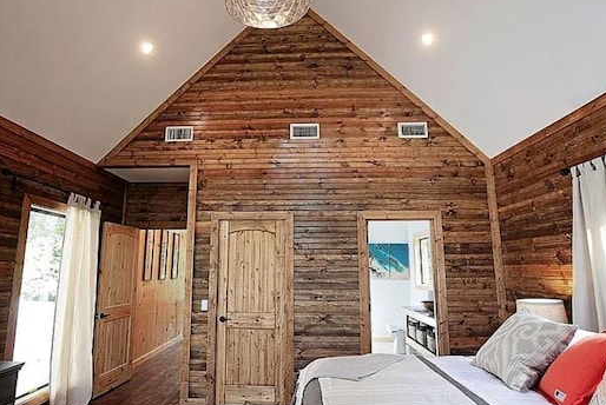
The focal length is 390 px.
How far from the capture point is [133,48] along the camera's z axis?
3.87 meters

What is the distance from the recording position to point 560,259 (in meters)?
3.73

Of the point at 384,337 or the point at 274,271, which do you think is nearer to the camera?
the point at 274,271

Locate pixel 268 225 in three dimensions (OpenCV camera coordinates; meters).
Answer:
(-0.43, 0.28, 4.75)

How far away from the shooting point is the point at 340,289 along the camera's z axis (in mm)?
4622

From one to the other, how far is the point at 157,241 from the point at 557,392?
254 inches

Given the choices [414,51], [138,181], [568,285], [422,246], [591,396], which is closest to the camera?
[591,396]

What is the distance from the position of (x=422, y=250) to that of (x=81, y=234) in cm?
563

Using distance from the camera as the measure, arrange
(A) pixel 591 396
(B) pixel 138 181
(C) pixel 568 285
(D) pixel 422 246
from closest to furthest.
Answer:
(A) pixel 591 396, (C) pixel 568 285, (B) pixel 138 181, (D) pixel 422 246

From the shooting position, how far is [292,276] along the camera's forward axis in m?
4.64

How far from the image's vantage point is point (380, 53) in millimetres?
4795

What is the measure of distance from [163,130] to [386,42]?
2.92 metres

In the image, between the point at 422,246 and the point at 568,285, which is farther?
the point at 422,246

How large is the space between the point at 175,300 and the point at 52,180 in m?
4.84

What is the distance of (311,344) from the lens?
452 cm

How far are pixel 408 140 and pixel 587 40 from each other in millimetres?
2178

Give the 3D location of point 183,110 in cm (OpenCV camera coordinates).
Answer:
(-155, -119, 493)

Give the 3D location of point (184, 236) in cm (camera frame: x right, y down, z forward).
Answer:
(-275, 78, 887)

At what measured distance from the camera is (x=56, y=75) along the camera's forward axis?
135 inches

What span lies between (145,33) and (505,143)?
159 inches

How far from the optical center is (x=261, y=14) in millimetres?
2440

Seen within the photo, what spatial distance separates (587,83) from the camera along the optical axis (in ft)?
10.6
